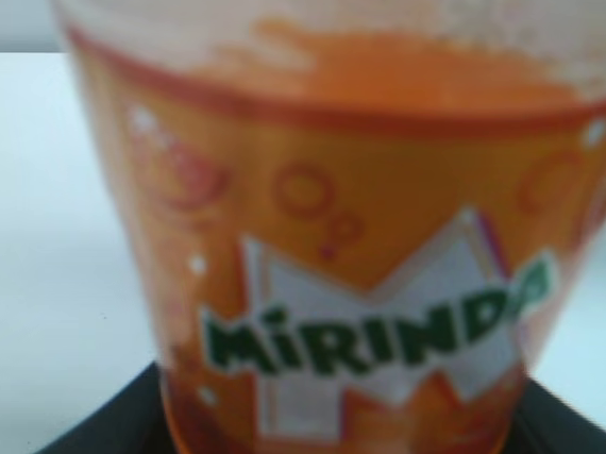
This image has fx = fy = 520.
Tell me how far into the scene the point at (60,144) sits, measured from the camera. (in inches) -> 11in.
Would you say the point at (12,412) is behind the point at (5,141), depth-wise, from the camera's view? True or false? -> False.
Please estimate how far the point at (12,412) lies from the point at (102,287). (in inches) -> 2in.
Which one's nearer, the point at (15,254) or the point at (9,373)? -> The point at (9,373).
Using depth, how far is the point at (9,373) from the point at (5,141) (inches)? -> 6in.
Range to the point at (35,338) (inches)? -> 8in.
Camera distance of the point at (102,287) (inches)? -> 9in.
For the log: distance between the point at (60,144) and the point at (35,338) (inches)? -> 5in.
